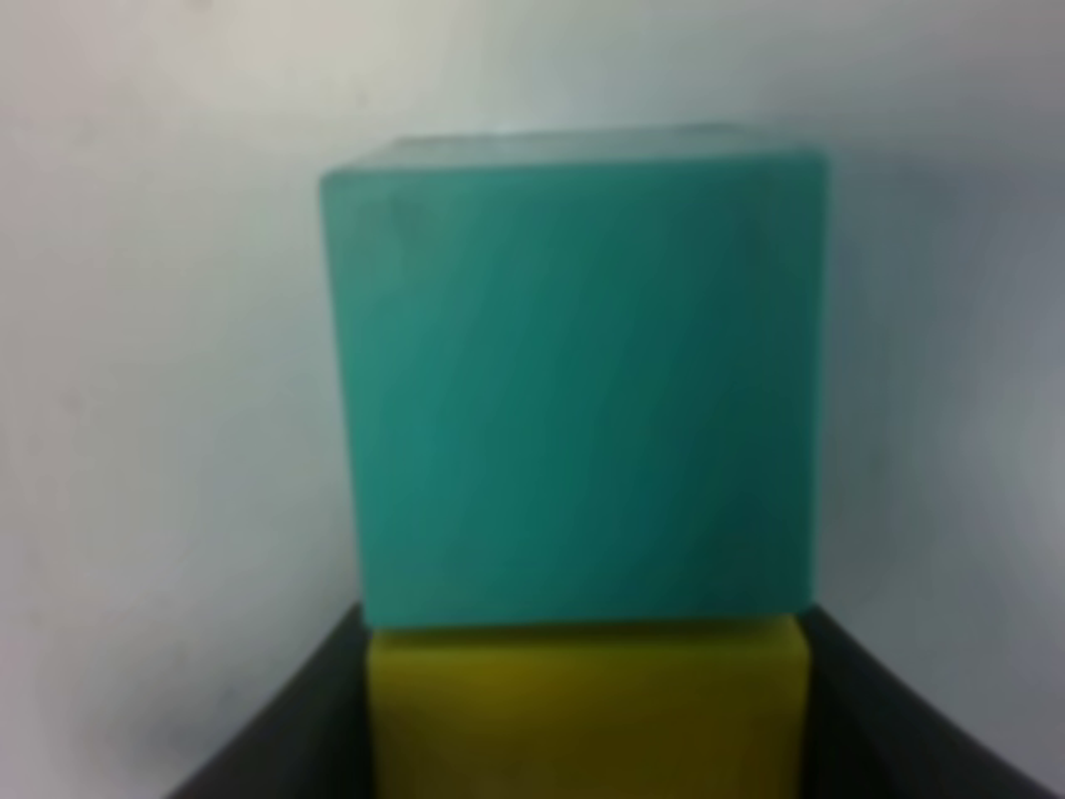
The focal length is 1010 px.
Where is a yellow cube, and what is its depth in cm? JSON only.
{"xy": [588, 708], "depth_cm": 10.3}
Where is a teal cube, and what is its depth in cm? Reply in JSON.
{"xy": [574, 375], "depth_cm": 9.3}
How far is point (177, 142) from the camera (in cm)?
11.6
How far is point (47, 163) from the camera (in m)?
0.117
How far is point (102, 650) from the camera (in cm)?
14.0
